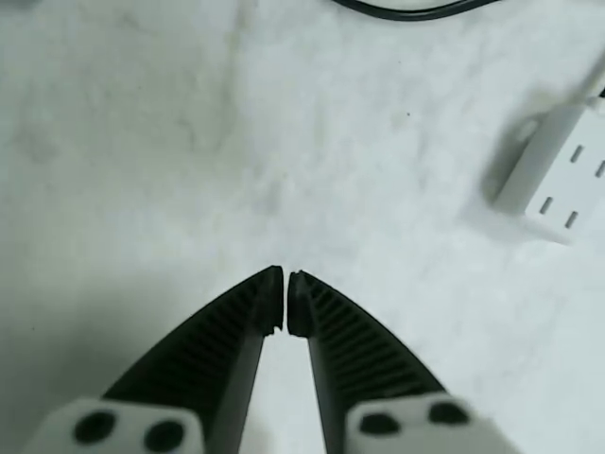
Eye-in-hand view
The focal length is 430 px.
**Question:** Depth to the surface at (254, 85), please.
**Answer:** 171 mm

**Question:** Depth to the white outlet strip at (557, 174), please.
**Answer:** 161 mm

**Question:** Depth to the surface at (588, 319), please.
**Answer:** 193 mm

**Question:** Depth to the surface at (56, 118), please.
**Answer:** 169 mm

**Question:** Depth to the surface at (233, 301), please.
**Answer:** 116 mm

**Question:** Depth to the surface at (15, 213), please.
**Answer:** 173 mm

